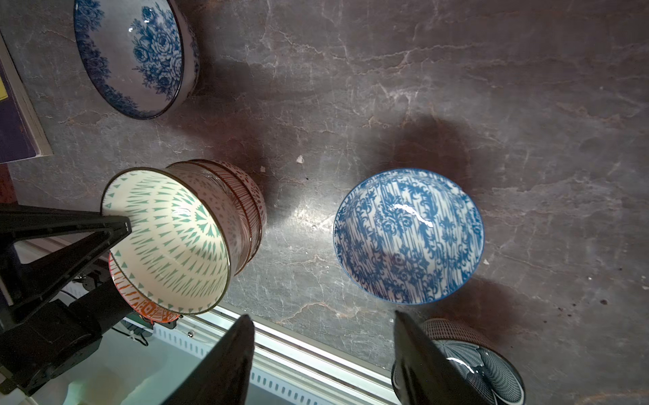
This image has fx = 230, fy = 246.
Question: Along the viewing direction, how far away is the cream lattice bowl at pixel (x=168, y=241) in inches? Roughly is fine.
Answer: 9

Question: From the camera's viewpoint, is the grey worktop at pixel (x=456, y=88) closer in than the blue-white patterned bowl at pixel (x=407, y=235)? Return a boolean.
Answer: True

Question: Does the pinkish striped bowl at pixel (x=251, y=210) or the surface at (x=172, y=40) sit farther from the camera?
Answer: surface at (x=172, y=40)

